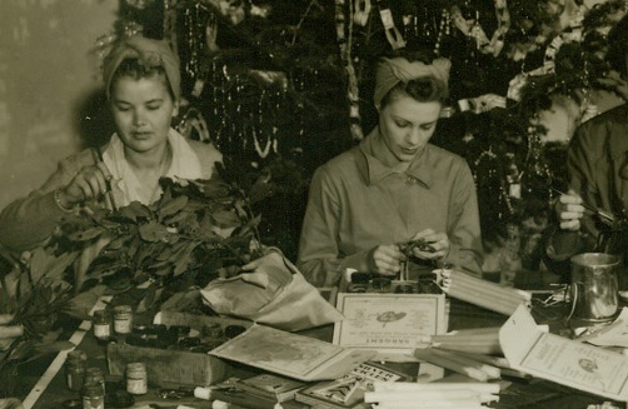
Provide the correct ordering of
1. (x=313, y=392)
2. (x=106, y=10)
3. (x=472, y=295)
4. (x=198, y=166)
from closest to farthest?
(x=313, y=392) → (x=472, y=295) → (x=198, y=166) → (x=106, y=10)

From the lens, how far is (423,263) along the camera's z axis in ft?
13.0

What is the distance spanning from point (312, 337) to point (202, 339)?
11.2 inches

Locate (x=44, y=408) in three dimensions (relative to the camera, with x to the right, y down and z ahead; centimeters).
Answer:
(-60, 45, 310)

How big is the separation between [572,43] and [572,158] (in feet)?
2.47

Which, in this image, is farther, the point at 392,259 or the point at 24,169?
the point at 24,169

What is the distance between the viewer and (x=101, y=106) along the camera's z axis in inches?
237

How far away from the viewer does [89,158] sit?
439 cm

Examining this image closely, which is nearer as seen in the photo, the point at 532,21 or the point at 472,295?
the point at 472,295

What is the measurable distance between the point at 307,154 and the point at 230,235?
1732mm

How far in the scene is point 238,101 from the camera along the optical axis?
530 centimetres

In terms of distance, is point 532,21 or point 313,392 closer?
point 313,392

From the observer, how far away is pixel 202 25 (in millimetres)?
5342

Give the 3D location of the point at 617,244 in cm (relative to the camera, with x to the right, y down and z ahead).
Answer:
(101, 14, 438)

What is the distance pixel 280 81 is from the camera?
521 cm

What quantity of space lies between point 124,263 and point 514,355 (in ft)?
3.51

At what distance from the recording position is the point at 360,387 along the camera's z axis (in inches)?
120

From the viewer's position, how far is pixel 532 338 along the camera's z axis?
3074 millimetres

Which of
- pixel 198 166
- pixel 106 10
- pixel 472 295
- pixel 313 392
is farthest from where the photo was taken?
pixel 106 10

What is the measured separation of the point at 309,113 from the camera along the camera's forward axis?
5.22 metres

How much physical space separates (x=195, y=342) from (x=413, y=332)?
1.77 ft

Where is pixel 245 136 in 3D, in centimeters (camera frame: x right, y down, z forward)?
(-27, -27, 531)

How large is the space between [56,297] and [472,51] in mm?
2213
